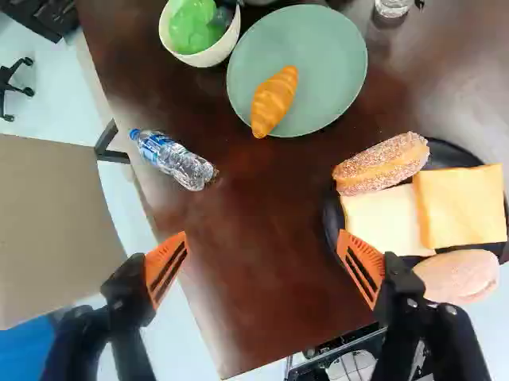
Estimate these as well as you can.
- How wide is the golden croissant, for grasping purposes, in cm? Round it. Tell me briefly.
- Looks like 6 centimetres.
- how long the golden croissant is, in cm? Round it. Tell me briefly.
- That's around 13 centimetres.
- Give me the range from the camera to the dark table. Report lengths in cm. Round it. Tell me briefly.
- 36 centimetres or so.
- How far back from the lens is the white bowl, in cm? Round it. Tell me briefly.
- It's 36 centimetres away.
